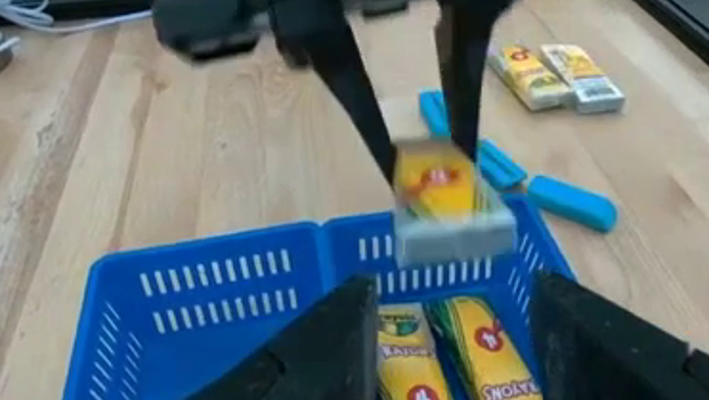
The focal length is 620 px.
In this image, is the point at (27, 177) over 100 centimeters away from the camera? No.
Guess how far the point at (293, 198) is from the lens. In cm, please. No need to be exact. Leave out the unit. 43
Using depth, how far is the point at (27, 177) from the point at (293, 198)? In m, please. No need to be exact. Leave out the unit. 0.20
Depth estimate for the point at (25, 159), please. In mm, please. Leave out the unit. 479
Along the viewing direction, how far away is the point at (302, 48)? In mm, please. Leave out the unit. 239
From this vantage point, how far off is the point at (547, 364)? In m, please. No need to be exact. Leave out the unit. 0.09
